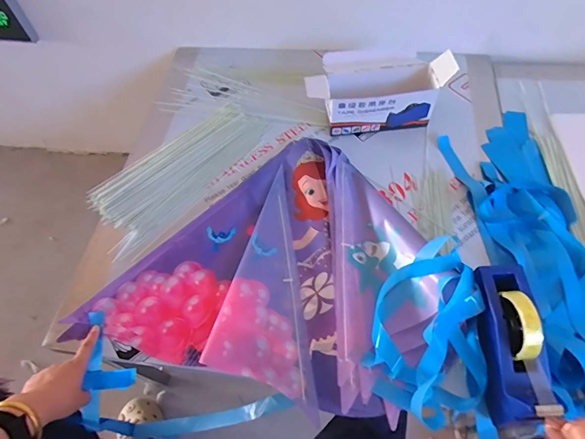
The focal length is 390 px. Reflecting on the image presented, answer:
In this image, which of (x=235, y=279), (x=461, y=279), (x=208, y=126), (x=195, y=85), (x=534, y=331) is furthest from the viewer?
(x=195, y=85)

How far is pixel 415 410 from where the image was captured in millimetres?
542

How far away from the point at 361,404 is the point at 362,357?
6.5 centimetres

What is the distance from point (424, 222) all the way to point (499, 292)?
206mm

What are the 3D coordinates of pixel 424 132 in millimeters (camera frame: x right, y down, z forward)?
(281, -186, 841)

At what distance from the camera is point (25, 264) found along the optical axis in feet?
4.24

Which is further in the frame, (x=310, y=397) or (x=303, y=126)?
(x=303, y=126)

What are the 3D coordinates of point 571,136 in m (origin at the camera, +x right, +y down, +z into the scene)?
(0.569, -0.168, 0.805)

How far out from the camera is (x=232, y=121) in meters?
0.89

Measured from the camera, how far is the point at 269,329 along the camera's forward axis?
63.1cm

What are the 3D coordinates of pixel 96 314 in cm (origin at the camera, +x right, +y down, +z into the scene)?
(-33.0, 15.9, 66.4)

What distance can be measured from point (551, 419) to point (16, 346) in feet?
4.21

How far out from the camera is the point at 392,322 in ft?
2.03

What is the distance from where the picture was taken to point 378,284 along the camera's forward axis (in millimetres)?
646

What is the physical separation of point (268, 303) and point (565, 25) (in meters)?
1.05

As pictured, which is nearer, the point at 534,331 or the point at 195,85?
the point at 534,331

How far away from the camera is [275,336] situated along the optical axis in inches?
24.65

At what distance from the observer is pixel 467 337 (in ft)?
1.88

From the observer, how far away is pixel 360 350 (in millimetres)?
598

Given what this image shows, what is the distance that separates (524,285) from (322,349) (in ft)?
1.00

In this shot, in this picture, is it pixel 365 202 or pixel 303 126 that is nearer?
pixel 365 202

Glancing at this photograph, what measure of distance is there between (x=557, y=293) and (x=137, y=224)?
2.425ft

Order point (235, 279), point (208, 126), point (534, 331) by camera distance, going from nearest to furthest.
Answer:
point (534, 331) → point (235, 279) → point (208, 126)
